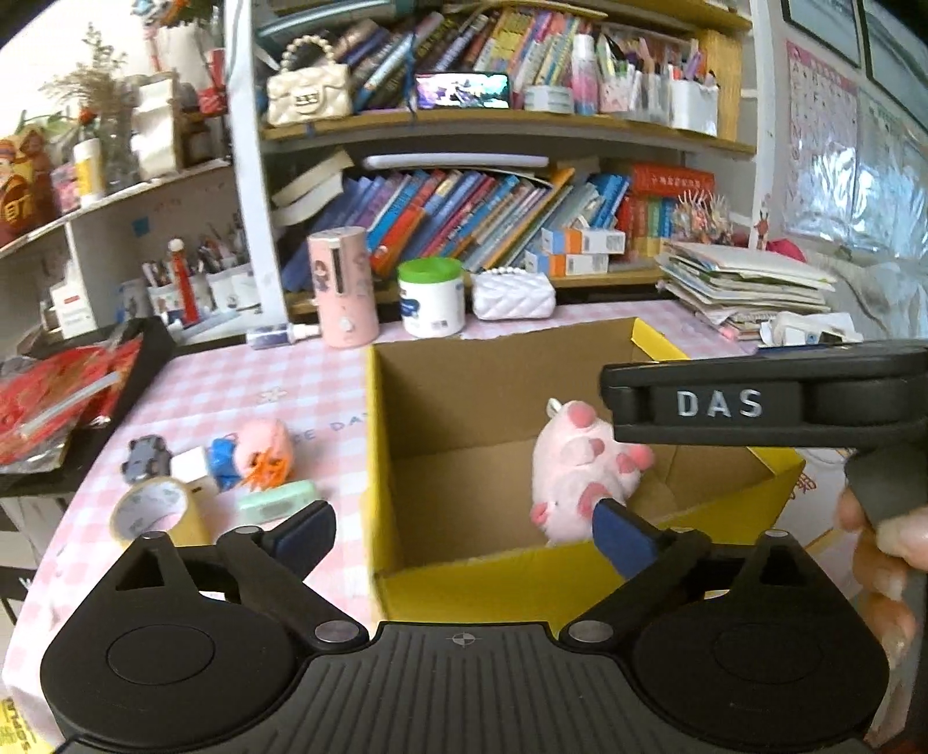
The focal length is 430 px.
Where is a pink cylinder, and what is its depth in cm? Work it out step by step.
Pixel: (345, 296)
Endpoints: (313, 292), (373, 284)
Size in pixels = sqrt((373 - 313)^2 + (292 - 284)^2) = 61 px
Real size: about 8.6 cm
Depth = focal length * real size / size in pixels = 430 * 8.6 / 61 = 60.6 cm
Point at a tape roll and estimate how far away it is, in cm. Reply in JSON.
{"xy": [157, 514], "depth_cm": 32.7}
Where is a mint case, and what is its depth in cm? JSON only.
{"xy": [279, 502], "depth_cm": 33.2}
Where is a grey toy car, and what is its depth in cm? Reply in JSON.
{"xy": [145, 459], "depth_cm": 34.3}
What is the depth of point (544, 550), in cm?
17.0
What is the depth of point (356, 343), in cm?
61.5
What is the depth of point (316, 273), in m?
0.563
